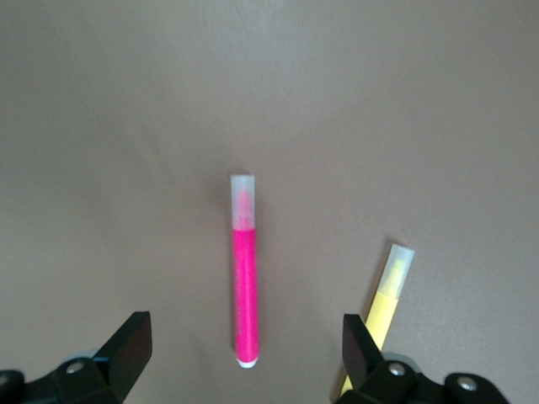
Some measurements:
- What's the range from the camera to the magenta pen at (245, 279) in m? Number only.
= 0.214
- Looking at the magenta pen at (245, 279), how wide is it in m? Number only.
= 0.015
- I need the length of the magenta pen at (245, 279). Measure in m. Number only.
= 0.128
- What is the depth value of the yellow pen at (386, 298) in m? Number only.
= 0.219
